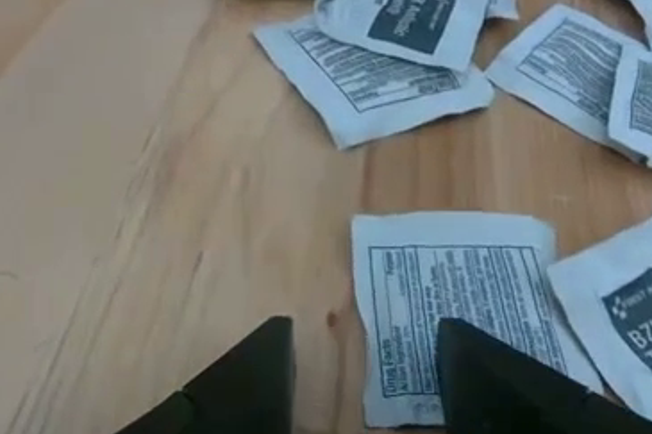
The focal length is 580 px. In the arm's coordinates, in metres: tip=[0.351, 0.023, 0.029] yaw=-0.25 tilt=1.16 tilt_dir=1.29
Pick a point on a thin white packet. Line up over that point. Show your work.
Thin white packet: pixel (376, 93)
Spot straight below the gripper: (365, 361)
Offset right in the image ≈ 0.005 m
Offset up in the image ≈ 0.074 m
Image right, in the arm's axes = (cos(yaw), sin(yaw)) = (cos(-0.25), sin(-0.25)) = (0.969, -0.247)
Image up, in the arm's axes = (-sin(yaw), cos(yaw)) = (0.247, 0.969)
Move = offset right * image right + offset up * image up = 0.005 * (0.969, -0.247) + 0.074 * (0.247, 0.969) = (0.023, 0.070) m
Target = tip + move = (0.351, 0.023) + (0.023, 0.070) = (0.374, 0.093) m
Length of the move = sqrt(0.023^2 + 0.070^2) = 0.074 m
Lined up already (within 0.02 m)? 0.074 >= 0.02, so no
